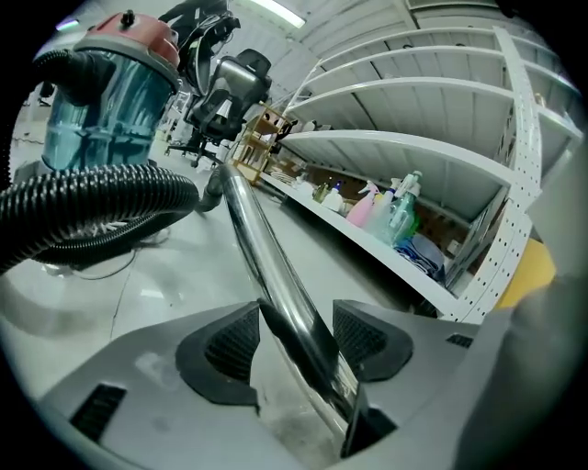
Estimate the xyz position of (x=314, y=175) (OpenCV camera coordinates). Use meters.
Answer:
(0.222, -0.739, 1.653)

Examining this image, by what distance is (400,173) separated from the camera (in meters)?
0.673

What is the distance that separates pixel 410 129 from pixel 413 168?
0.534 meters

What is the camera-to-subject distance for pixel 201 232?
0.326 m

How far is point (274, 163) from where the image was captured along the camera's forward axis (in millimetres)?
1333

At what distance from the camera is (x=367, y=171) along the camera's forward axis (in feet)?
3.197

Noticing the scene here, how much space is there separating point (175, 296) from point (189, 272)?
0.188 ft

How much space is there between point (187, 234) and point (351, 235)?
529 millimetres

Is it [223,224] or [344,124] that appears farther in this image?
[344,124]

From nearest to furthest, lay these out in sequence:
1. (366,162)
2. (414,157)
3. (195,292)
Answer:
(195,292)
(414,157)
(366,162)

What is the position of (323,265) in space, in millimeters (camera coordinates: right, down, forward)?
(103, 119, 517)

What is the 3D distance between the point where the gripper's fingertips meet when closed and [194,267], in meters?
0.232

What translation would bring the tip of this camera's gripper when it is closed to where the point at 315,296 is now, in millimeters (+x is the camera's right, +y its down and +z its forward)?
(40, 104, 225)

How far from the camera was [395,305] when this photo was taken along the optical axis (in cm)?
47.8

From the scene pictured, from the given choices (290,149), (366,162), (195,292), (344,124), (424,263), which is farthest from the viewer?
(290,149)

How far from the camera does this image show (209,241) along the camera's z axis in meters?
0.311

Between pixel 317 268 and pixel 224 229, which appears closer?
pixel 224 229

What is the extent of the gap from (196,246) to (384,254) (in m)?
0.541

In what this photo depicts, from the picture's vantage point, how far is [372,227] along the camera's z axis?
1.752 ft

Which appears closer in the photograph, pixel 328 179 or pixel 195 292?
pixel 195 292

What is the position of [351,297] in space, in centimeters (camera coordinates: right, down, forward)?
(17.3, 20.1, 40.1)

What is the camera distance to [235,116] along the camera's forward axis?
0.956m

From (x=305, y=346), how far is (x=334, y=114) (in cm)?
155.0

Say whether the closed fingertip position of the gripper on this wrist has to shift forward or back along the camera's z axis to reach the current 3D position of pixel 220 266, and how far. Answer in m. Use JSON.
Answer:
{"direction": "forward", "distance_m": 0.154}

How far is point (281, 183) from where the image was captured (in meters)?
1.020

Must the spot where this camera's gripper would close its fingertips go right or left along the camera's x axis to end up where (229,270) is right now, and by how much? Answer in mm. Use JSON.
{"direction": "left", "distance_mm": 150}

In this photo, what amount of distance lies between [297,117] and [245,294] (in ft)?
6.236
